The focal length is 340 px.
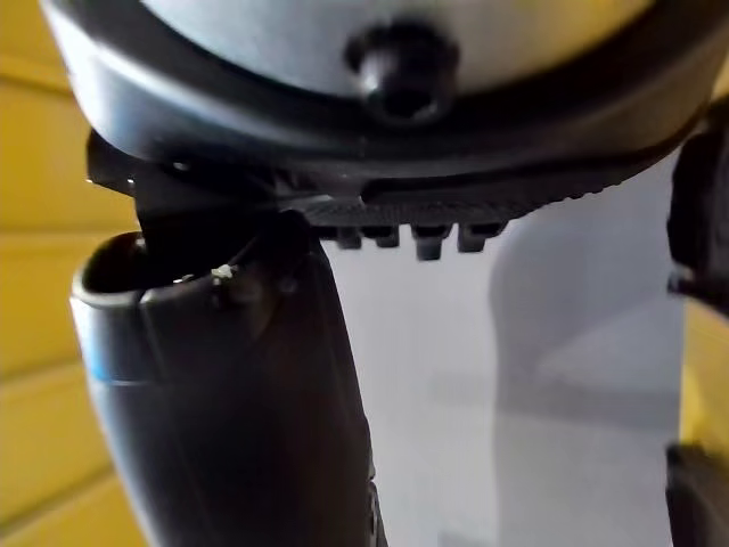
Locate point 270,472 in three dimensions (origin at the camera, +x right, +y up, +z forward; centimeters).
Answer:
(-1.8, -3.4, 6.1)

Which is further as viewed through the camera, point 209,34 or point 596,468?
point 596,468

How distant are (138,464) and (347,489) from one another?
40 millimetres

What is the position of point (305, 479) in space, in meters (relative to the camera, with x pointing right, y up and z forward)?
(-0.012, -0.037, 0.065)

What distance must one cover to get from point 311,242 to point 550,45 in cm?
5.1

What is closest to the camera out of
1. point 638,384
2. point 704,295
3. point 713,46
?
point 713,46

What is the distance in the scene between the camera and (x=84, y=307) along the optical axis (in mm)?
54

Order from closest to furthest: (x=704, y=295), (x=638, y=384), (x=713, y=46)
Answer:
(x=713, y=46) → (x=704, y=295) → (x=638, y=384)

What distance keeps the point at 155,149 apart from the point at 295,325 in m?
0.040

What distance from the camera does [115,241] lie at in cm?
6.7

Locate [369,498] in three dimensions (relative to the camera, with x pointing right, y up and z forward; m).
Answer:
(0.000, -0.052, 0.083)

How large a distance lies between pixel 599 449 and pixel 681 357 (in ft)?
0.175

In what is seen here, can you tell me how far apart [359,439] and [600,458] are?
141mm

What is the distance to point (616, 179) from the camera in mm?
64

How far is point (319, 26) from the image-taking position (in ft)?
0.159

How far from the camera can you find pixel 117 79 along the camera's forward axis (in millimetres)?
54

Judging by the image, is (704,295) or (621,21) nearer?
(621,21)

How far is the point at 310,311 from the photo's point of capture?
6.4 centimetres

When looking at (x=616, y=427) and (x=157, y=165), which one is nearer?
(x=157, y=165)

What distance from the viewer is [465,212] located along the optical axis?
3.20 inches

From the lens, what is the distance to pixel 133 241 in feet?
0.220

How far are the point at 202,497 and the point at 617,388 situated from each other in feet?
0.536

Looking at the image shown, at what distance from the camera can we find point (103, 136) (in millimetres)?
65
